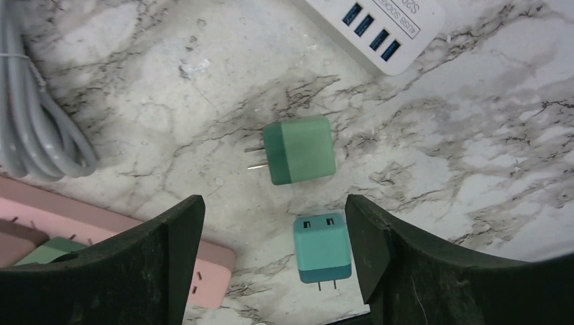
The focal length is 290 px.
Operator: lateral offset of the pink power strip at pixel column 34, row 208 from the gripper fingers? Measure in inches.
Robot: left by 6.9 in
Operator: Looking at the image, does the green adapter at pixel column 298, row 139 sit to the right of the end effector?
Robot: yes
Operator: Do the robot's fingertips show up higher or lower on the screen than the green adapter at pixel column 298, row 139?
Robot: lower
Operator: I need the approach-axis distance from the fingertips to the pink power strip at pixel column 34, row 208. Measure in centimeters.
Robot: 3.0 cm
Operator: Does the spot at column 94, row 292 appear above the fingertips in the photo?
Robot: no
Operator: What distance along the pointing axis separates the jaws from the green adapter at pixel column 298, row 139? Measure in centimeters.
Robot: 5.5 cm
